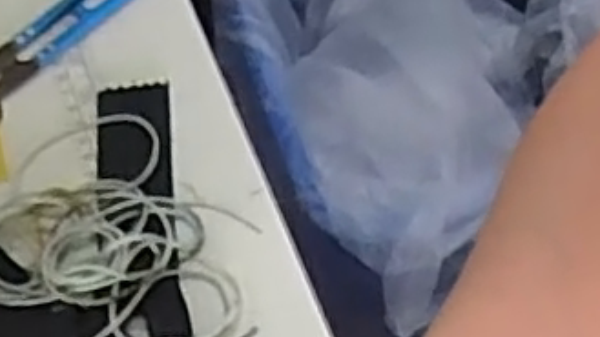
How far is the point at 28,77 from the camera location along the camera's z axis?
0.512 m

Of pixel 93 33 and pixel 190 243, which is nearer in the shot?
pixel 190 243

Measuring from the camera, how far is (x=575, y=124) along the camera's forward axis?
0.367 metres

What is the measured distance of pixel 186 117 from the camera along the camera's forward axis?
1.609 ft

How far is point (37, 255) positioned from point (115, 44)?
0.384 feet

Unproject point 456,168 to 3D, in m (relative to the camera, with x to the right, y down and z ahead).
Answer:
(0.095, 0.000, 0.656)

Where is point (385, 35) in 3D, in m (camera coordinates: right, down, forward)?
(0.056, -0.087, 0.709)

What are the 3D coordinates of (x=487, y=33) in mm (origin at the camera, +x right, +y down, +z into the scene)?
(147, -105, 843)

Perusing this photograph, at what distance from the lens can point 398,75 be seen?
699 millimetres

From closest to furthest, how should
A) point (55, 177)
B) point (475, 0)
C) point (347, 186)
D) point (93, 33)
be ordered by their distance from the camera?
1. point (55, 177)
2. point (93, 33)
3. point (347, 186)
4. point (475, 0)

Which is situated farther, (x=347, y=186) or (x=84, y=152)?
(x=347, y=186)

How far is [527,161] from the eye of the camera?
0.359 meters

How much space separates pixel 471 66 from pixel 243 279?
331mm

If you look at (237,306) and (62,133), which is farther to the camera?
(62,133)

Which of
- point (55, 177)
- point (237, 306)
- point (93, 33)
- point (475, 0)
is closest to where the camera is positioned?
point (237, 306)

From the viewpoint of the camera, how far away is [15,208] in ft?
1.523

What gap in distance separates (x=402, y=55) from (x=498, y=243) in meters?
0.411

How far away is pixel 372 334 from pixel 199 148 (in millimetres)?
206

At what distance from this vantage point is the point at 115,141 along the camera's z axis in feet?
1.587

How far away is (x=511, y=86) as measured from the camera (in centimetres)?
78.4

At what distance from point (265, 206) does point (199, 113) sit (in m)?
0.061

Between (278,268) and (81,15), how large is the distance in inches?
6.93

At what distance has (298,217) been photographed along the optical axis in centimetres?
66.8
